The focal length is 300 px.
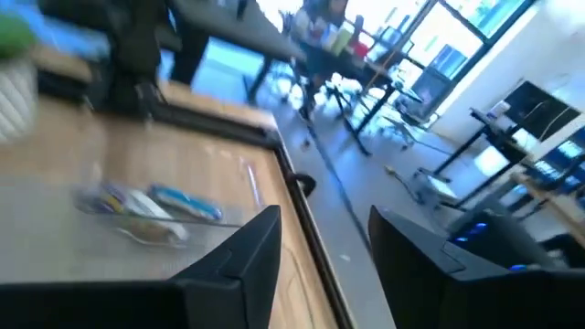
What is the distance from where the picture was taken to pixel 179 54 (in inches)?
30.55

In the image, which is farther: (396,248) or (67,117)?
(67,117)

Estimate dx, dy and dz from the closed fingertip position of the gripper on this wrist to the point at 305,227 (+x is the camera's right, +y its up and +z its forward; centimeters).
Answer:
(0.5, -10.3, 48.8)

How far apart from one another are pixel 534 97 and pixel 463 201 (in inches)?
48.10

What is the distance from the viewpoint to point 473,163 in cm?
365.1

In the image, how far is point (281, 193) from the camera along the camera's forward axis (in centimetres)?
64.3

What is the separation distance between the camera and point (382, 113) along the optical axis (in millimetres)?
4060

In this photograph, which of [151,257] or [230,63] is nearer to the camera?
[151,257]

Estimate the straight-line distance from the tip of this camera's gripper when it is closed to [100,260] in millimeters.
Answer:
374

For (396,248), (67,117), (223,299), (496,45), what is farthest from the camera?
(496,45)

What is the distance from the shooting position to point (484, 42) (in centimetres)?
396.4

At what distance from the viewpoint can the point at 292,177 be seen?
67.2cm

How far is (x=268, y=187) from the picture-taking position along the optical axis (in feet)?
2.074

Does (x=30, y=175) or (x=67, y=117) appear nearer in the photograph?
(x=30, y=175)

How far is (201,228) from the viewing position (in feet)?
1.559

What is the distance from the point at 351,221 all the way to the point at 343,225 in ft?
0.367

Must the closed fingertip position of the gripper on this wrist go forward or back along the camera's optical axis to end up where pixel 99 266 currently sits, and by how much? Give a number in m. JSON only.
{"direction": "forward", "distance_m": 0.250}

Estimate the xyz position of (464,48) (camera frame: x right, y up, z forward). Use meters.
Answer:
(2.207, 1.556, 3.910)

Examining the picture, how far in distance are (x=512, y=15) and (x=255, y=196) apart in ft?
15.392

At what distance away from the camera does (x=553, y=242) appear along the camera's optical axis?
252.5 centimetres

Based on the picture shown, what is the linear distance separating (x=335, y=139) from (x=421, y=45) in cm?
188.5

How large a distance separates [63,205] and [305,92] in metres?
2.947

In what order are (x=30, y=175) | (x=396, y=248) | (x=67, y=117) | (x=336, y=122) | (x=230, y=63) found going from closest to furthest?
(x=396, y=248)
(x=30, y=175)
(x=67, y=117)
(x=230, y=63)
(x=336, y=122)

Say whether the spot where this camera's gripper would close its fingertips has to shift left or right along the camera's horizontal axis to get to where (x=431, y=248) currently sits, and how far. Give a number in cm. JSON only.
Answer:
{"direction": "right", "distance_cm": 2.1}

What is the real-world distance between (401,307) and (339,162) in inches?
108.73

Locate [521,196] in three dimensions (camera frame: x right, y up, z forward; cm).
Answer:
(209.4, -27.9, 276.4)

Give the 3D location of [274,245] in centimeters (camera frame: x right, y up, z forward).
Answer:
(-0.7, -2.4, 8.9)
